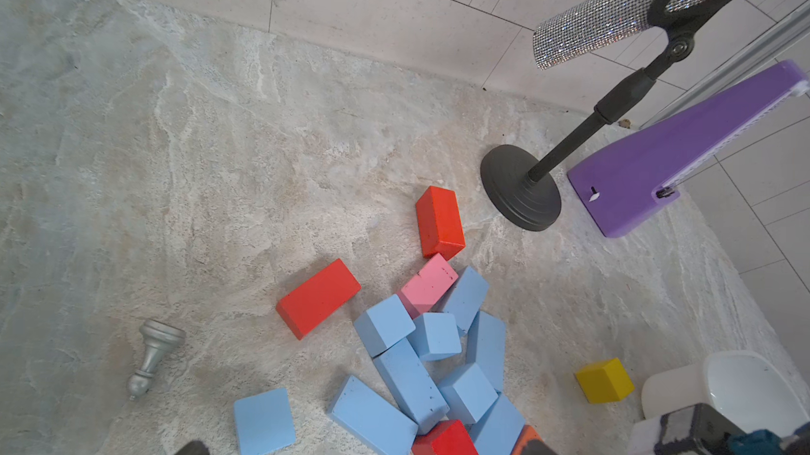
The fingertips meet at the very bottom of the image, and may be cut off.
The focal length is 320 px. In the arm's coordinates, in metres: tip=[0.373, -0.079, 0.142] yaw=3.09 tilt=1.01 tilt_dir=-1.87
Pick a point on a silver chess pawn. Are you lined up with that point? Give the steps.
Silver chess pawn: at (152, 360)
Where the gripper would land if lowered vertically: (290, 453)
Gap right in the picture ≈ -0.084 m
Gap up in the picture ≈ 0.044 m
Picture right, in the arm's axes = (cos(yaw), sin(yaw)) = (cos(3.09), sin(3.09)) = (-0.999, 0.052)
Picture up, in the arm's axes = (-sin(yaw), cos(yaw)) = (-0.052, -0.999)
Move = gap right × picture right + gap up × picture up = -0.084 × (-0.999, 0.052) + 0.044 × (-0.052, -0.999) = (0.082, -0.048) m
New position = tip + move = (0.373, -0.079) + (0.082, -0.048) = (0.455, -0.127) m
Length of the move = √(0.082² + (-0.048)²) = 0.095 m
Lined up (within 0.02 m)? 0.095 ≥ 0.02, so no
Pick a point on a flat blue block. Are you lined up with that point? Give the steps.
Flat blue block: at (265, 422)
Where the gripper would land if lowered vertically: (290, 453)
Gap right in the picture ≈ -0.020 m
Gap up in the picture ≈ 0.013 m
Picture right, in the arm's axes = (cos(yaw), sin(yaw)) = (cos(3.09), sin(3.09)) = (-0.999, 0.052)
Picture up, in the arm's axes = (-sin(yaw), cos(yaw)) = (-0.052, -0.999)
Move = gap right × picture right + gap up × picture up = -0.020 × (-0.999, 0.052) + 0.013 × (-0.052, -0.999) = (0.019, -0.014) m
New position = tip + move = (0.373, -0.079) + (0.019, -0.014) = (0.392, -0.093) m
Length of the move = √(0.019² + (-0.014)²) = 0.024 m
Lined up (within 0.02 m)? 0.024 ≥ 0.02, so no
